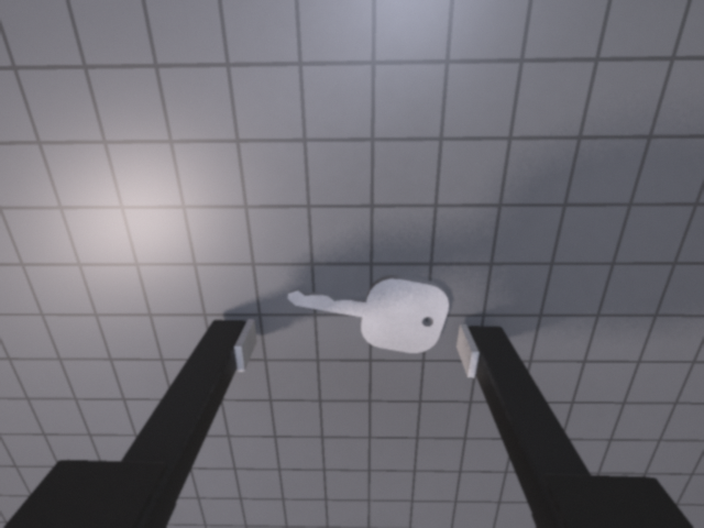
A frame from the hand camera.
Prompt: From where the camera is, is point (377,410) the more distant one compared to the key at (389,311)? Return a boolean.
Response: True

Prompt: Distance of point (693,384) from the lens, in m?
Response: 0.142 meters from the camera.

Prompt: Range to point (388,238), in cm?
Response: Approximately 12.2 centimeters.

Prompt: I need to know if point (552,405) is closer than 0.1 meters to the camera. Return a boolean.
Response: False

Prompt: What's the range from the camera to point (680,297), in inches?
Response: That's 5.0 inches.

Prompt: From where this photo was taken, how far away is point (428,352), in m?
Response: Maybe 0.139 meters.

